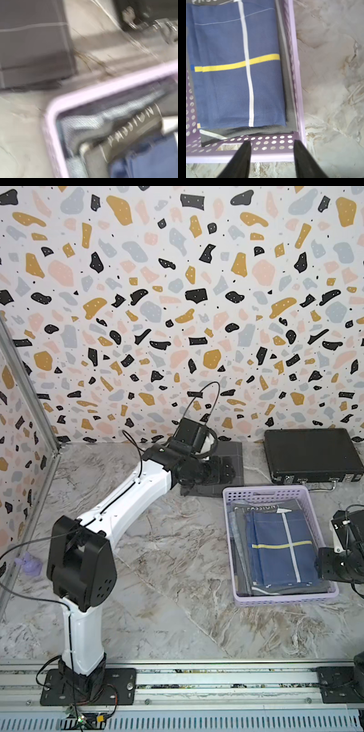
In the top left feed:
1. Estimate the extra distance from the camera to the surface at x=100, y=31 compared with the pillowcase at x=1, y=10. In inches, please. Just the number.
2.8
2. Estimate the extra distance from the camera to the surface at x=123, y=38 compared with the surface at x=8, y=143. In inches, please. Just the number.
3.5
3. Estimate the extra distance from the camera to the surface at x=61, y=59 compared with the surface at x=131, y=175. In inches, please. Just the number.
1.5
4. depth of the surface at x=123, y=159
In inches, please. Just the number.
9.6
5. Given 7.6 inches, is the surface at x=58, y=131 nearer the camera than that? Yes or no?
no
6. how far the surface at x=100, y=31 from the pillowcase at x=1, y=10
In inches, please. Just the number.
5.7
